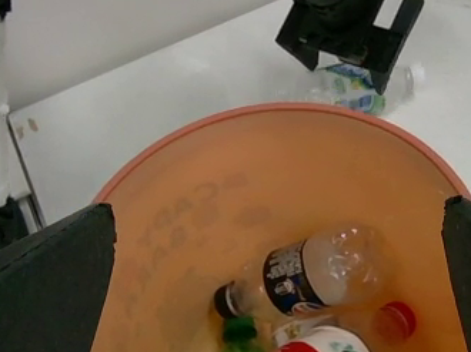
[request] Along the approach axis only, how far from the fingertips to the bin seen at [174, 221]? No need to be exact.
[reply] ~14cm
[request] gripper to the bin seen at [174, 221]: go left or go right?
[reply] left
